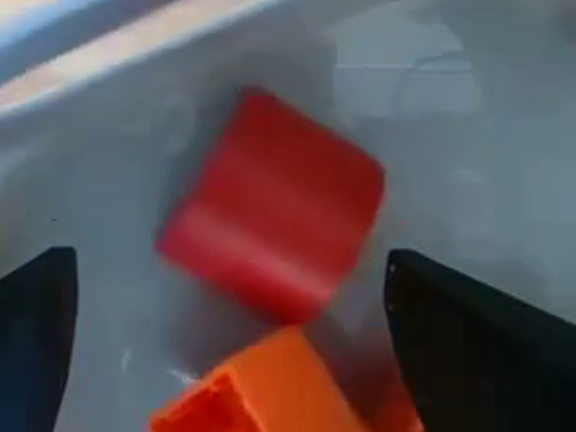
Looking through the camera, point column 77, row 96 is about 12.2 cm away.
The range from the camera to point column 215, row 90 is 12.6 cm.
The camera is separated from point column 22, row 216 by 12.9 cm.
